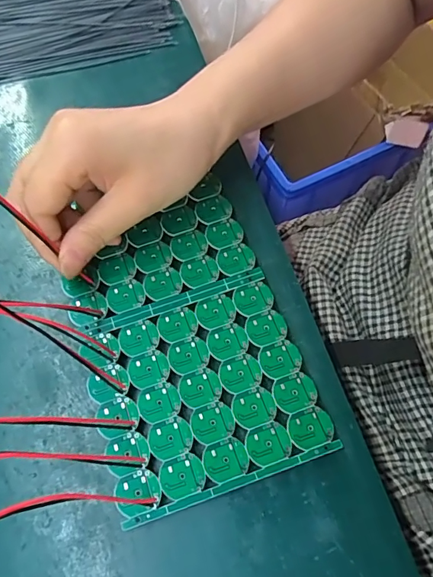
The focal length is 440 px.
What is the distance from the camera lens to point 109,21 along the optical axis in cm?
34.5

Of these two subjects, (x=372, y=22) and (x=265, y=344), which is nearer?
(x=265, y=344)

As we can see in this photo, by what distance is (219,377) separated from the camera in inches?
8.92

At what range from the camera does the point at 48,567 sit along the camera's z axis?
19.6cm

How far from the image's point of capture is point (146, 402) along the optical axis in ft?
0.726

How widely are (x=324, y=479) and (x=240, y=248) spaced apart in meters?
0.131

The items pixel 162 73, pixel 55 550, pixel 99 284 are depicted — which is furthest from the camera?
pixel 162 73

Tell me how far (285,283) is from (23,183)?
0.151 m

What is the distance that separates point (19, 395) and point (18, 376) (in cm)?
1.1

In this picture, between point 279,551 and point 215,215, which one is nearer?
point 279,551

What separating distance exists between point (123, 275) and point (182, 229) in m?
0.045

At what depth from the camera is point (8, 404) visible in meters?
0.229

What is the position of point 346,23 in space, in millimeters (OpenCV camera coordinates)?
(81, -166, 289)

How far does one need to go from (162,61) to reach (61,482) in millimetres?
297

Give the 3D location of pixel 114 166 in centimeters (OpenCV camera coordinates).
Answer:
(-5.1, -5.9, 21.7)

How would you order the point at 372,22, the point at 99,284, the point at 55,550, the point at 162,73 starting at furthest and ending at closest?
the point at 162,73, the point at 372,22, the point at 99,284, the point at 55,550

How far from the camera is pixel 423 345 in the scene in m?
0.230

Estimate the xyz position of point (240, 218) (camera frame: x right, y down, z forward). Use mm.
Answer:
(14, -42, 272)

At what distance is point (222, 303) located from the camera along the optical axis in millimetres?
244

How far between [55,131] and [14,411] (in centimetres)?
14.4

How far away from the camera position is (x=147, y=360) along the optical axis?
0.758 feet

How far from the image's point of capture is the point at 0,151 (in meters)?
0.302
